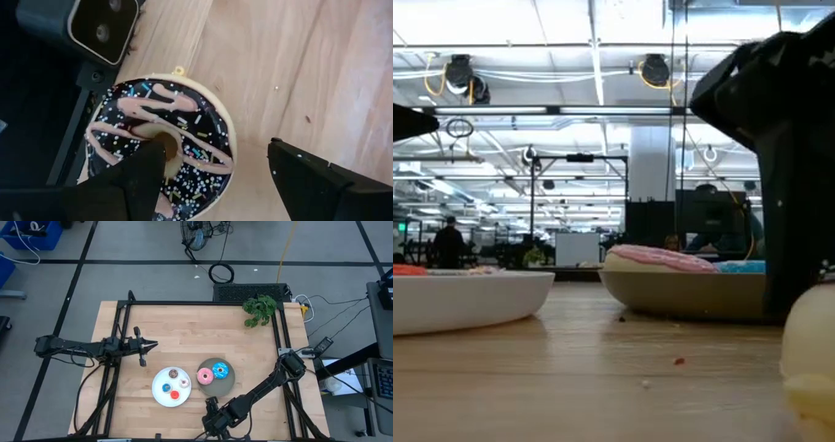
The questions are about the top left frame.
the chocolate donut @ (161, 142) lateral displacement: left 2.8 centimeters
